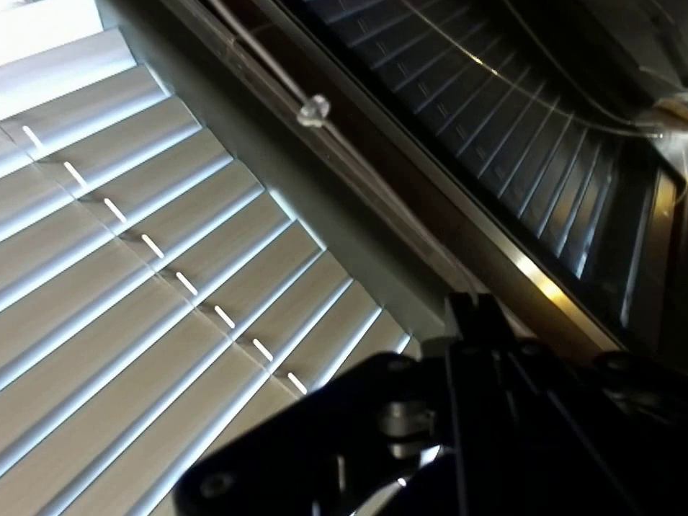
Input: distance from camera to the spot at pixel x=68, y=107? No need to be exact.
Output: About 20in.
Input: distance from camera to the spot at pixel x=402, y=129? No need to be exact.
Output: About 24in.
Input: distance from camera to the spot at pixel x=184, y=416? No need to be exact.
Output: About 17in.
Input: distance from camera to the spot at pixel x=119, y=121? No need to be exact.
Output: About 20in.
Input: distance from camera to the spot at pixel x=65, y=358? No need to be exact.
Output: About 16in.
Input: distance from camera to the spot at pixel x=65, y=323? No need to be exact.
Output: About 17in.
